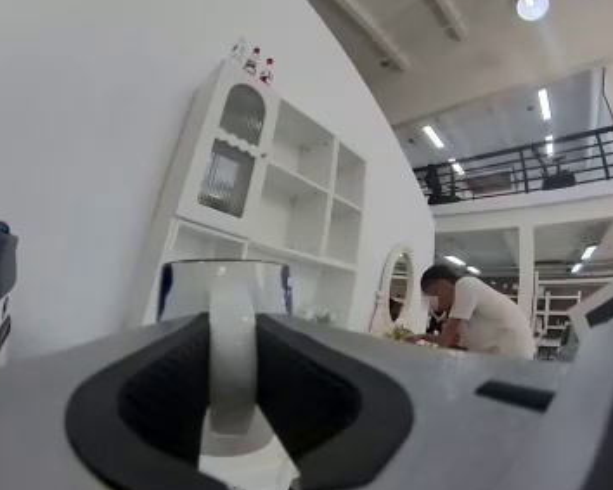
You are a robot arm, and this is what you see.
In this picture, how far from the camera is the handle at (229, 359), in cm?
10.0 cm from the camera.
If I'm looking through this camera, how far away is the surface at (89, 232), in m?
Depth: 0.712 m.
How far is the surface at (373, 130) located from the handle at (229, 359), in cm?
I'd say 236.6 cm.
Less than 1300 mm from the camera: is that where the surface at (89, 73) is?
yep
